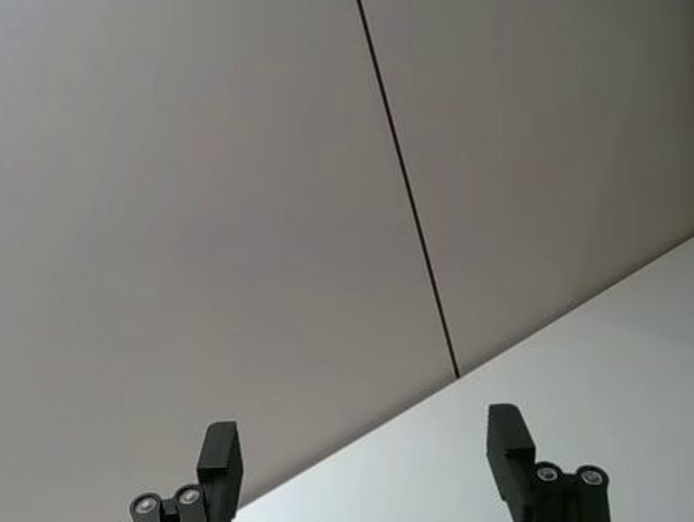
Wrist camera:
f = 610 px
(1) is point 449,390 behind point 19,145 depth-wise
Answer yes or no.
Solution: Yes
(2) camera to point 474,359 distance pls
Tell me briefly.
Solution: The distance from the camera to point 474,359 is 63.3 centimeters.
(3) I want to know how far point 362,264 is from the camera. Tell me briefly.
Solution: Seen from the camera, point 362,264 lies at a depth of 55.2 centimeters.
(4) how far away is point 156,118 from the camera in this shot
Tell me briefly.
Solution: From the lens, point 156,118 is about 44.8 centimeters away.
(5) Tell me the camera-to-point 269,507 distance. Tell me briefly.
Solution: The distance from the camera to point 269,507 is 51.1 centimeters.
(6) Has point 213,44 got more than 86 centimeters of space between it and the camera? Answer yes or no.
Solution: No
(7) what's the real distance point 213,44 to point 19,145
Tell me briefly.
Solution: The actual distance between point 213,44 and point 19,145 is close to 15.7 centimeters.
